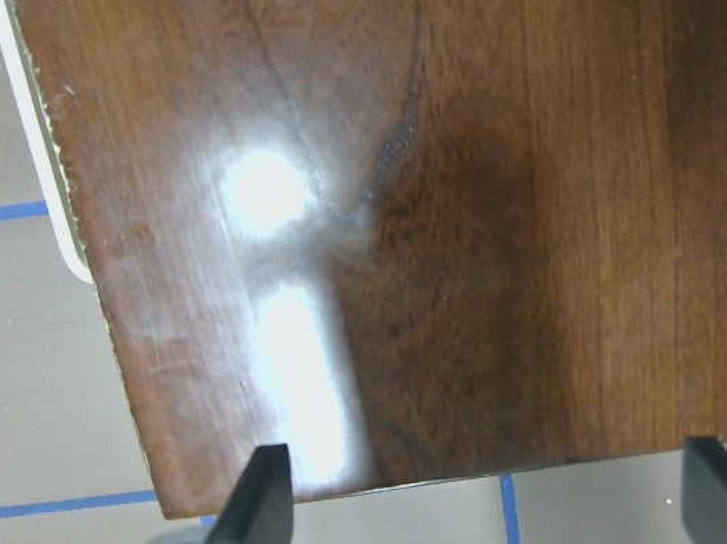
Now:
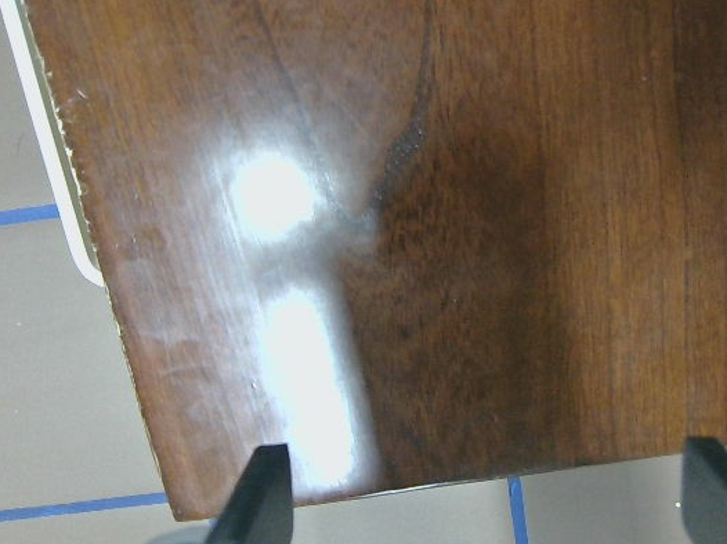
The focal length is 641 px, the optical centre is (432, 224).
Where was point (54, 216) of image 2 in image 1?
[43, 212]
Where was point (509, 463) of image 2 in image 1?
[499, 461]
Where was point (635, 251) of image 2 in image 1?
[625, 250]
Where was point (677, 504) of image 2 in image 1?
[669, 502]
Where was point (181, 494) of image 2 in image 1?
[171, 492]
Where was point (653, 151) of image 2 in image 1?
[643, 149]
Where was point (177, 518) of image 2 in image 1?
[167, 516]
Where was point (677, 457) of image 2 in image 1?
[669, 455]
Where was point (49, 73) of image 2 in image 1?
[36, 69]
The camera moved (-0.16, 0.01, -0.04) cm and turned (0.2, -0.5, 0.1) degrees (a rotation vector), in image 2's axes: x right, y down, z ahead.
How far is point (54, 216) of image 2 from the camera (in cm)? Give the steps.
In image 1: (43, 212)
Lens distortion: small
With the camera's turn undone = (43, 212) rotated by (-0.2, 0.5, -0.1) degrees = (51, 215)
Shift in x = 51 - 54 = -3 px, too small to triangulate
Estimated depth: about 45.8 cm
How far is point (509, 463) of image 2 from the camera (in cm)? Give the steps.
In image 1: (499, 461)
Lens distortion: small
With the camera's turn undone = (499, 461) rotated by (-0.2, 0.5, -0.1) degrees = (505, 464)
Shift in x = 505 - 509 = -4 px, too small to triangulate
Estimated depth: about 27.8 cm
